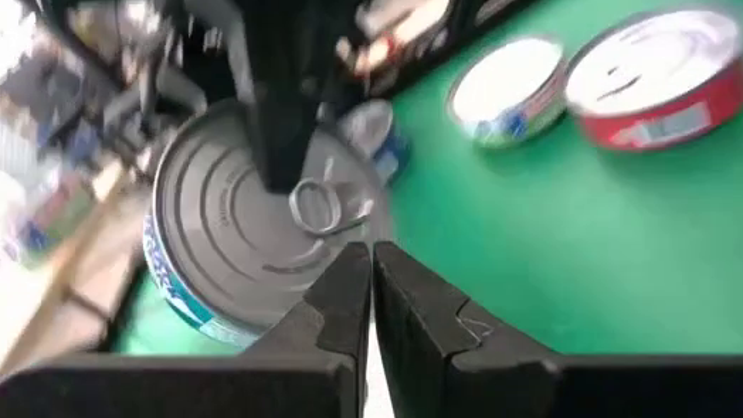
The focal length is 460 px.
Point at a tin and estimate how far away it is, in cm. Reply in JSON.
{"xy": [241, 244], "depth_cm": 14.8}
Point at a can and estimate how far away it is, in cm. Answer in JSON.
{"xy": [660, 78], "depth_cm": 23.5}
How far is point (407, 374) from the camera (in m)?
0.07
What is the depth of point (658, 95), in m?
0.23
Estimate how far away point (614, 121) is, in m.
0.24
